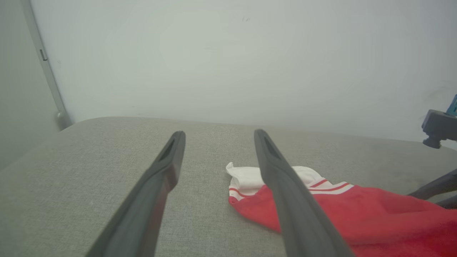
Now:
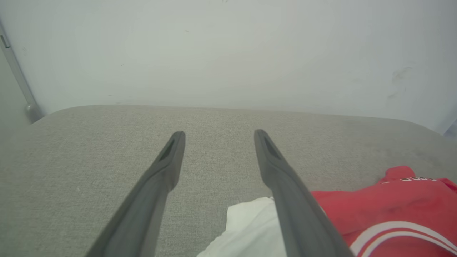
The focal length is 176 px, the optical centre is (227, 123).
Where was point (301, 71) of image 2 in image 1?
[321, 89]
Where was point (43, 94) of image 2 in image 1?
[73, 103]
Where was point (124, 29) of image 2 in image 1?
[149, 46]
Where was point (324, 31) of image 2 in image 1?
[347, 48]
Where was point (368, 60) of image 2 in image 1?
[395, 79]
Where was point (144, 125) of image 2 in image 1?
[160, 140]
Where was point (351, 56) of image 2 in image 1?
[376, 75]
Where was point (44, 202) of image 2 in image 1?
[59, 213]
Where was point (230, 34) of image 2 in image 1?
[249, 51]
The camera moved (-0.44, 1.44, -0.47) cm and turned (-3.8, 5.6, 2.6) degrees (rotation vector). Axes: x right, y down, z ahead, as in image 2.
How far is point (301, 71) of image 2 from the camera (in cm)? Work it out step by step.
Same point in image 1: (321, 89)
Lens distortion: small
Without the rotation = (321, 89) rotated by (3.8, -5.6, -2.6) degrees = (299, 75)
Disparity in y = 75 − 71 = 4 px, too small to triangulate
Depth by eye ≈ 63.1 cm
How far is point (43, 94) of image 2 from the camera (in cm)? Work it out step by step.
Same point in image 1: (73, 103)
Lens distortion: too large to triangulate
Depth by eye ≈ 58.6 cm
